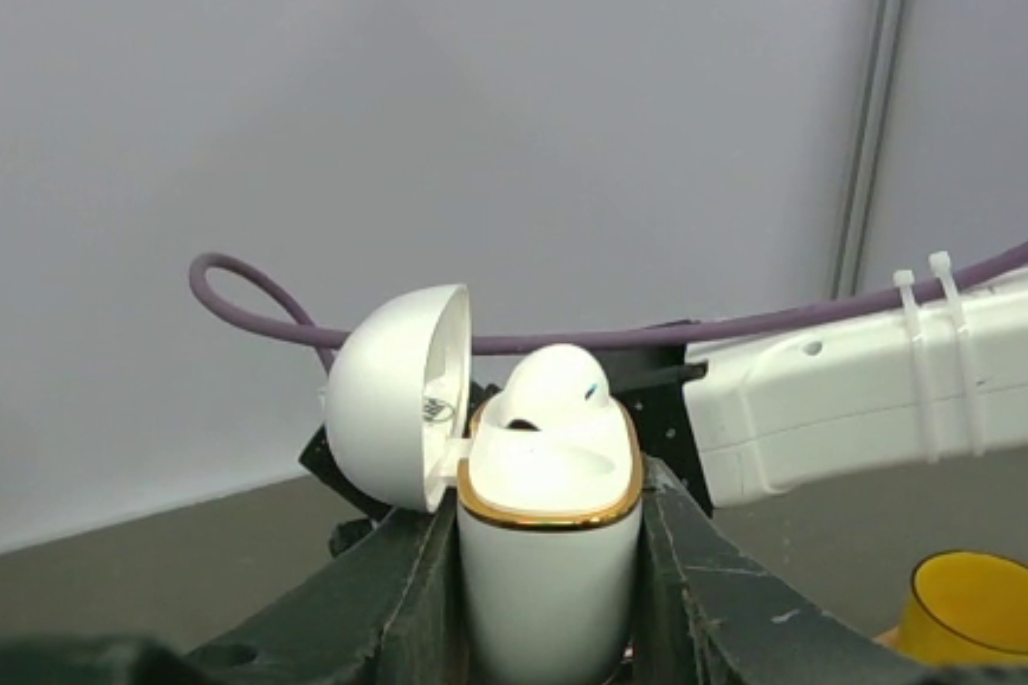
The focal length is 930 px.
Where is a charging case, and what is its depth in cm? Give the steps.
Pixel: (545, 465)
Edges: (389, 302), (626, 639)
Size in pixels = √((626 − 389)² + (639 − 302)²) = 412 px
Actual size ≈ 5.1 cm
Distance = focal length × actual size / size in pixels = 930 × 5.1 / 412 = 11.5 cm
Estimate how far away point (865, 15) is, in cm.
97.6
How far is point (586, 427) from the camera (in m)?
0.118
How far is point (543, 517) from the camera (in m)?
0.103
